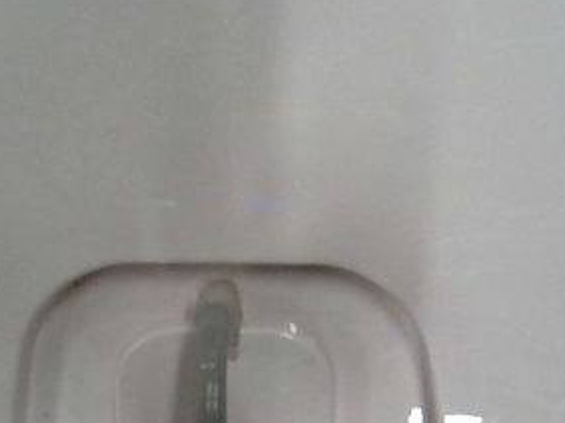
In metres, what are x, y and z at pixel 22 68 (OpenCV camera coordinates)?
(-0.057, -0.031, 0.175)

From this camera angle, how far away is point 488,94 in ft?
0.572

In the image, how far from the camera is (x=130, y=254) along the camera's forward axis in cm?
17.6

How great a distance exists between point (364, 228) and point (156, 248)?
0.154ft

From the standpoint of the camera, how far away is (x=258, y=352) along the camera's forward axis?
0.176 meters

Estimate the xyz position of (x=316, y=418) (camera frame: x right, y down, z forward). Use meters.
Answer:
(0.008, 0.048, 0.176)

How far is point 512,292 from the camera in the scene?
0.175 meters

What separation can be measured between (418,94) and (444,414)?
7.3 centimetres

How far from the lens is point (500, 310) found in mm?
176

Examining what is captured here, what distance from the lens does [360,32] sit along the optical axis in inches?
6.83

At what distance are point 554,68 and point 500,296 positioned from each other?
5.1cm

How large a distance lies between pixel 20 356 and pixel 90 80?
0.065m

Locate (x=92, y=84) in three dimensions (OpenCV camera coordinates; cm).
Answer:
(-4.2, -2.8, 17.5)

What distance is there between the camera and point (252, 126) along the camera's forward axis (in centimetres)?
17.4

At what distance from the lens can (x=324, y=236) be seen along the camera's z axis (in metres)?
0.175

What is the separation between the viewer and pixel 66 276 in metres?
0.176

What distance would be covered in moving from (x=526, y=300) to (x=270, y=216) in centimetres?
6.1

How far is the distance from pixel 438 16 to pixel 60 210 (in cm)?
9.3
